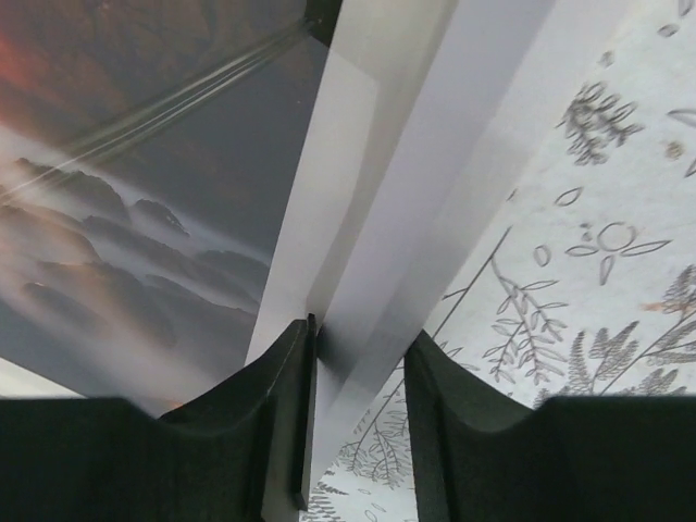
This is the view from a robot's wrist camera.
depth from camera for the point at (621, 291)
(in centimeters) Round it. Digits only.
12

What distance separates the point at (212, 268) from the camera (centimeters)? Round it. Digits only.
16

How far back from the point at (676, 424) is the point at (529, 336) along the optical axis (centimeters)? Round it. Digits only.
11

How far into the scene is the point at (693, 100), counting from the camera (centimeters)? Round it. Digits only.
9

